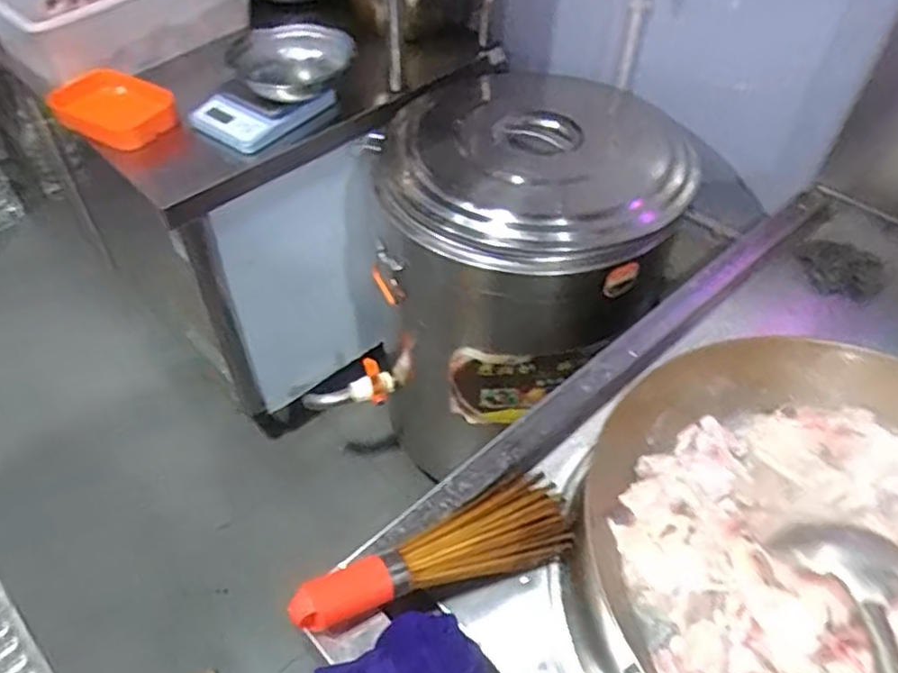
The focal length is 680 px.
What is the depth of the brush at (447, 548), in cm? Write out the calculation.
Edges: (303, 631), (565, 502)
Physical size across the line of sight ≈ 30.3 cm
Size in pixels = √((565 − 303)² + (631 − 502)²) = 292 px
Distance from the camera = focal length × physical size ÷ size in pixels = 680 × 30.3 ÷ 292 = 70.6 cm
